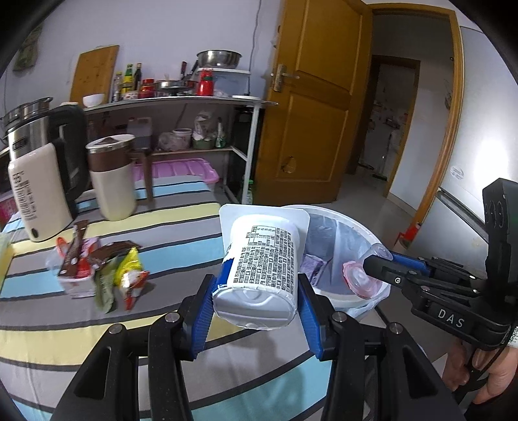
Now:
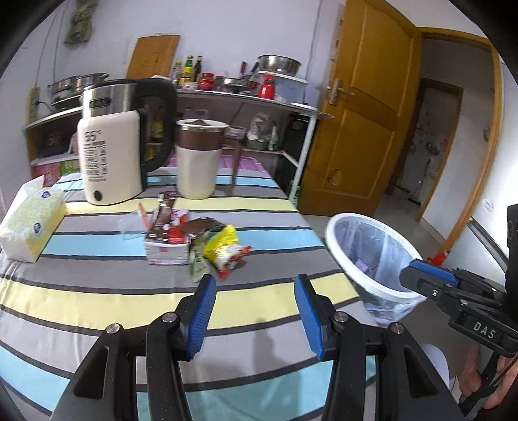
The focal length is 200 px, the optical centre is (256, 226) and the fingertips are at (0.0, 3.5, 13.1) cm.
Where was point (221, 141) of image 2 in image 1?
[127, 156]
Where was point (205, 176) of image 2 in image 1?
[119, 196]
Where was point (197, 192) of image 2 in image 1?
[116, 213]
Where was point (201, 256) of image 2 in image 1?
[108, 285]
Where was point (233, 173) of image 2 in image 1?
[150, 185]
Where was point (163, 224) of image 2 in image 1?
[71, 259]
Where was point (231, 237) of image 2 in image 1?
[132, 263]
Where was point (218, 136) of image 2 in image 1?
[124, 152]
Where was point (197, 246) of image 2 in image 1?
[103, 276]
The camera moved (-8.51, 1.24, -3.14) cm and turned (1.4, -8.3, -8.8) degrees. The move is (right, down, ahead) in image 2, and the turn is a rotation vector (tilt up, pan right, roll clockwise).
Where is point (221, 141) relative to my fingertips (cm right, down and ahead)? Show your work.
In image 1: (127, 156)
Lens distortion: too large to triangulate
Depth by eye ≈ 31.1 cm
Right of the camera ≈ -6.0 cm
Down from the camera ≈ -14.3 cm
From the fingertips = (right, down, depth) − fingertips = (-6.0, -14.3, 31.1) − (0.0, 3.5, 13.1) = (-6.0, -17.8, 18.0) cm
Is that point where the fingertips would close? no
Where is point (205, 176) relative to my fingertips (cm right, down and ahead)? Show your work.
In image 1: (119, 196)
Lens distortion: too large to triangulate
Depth by eye ≈ 33.4 cm
Right of the camera ≈ -9.0 cm
Down from the camera ≈ -8.6 cm
From the fingertips = (right, down, depth) − fingertips = (-9.0, -8.6, 33.4) − (0.0, 3.5, 13.1) = (-9.0, -12.1, 20.3) cm
Is that point where the fingertips would close? no
